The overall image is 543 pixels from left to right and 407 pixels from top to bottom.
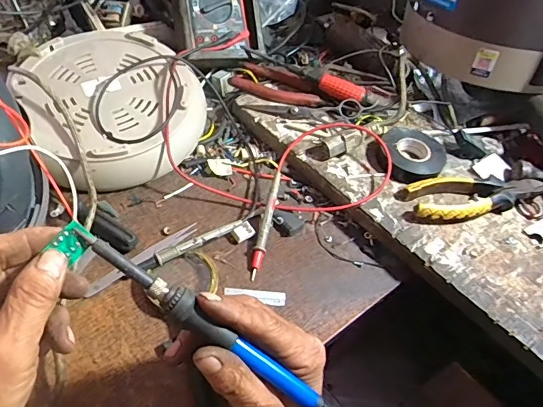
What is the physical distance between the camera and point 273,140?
1.712 ft

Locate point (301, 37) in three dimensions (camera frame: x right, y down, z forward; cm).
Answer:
(4.6, -25.3, 67.6)

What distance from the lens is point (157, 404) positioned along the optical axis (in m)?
0.341

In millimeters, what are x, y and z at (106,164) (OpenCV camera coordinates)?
(-166, -39, 434)

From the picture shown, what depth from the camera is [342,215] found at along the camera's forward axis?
0.494m

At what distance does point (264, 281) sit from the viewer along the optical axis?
1.399 ft

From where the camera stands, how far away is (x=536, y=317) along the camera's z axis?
418 mm

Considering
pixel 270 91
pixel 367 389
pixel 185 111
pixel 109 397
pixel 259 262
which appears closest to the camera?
pixel 109 397

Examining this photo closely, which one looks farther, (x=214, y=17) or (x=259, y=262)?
(x=214, y=17)

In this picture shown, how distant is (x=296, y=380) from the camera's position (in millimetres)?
292

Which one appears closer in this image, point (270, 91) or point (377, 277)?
point (377, 277)

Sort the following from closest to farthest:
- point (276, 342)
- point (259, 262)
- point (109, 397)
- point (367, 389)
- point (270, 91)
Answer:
point (276, 342)
point (109, 397)
point (259, 262)
point (270, 91)
point (367, 389)

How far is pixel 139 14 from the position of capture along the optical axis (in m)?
0.595

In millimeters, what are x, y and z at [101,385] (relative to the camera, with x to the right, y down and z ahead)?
(-134, 144, 341)

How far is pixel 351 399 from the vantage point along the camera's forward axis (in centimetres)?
123.2

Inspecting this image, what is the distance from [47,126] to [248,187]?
0.724ft

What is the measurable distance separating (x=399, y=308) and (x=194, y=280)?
2.695ft

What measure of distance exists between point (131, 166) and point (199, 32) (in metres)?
0.219

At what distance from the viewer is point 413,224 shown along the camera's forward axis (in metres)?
0.466

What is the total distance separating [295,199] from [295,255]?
0.072 m

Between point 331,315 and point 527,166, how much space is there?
29.3 centimetres

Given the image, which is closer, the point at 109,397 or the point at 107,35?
the point at 109,397

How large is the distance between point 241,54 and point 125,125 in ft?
0.626
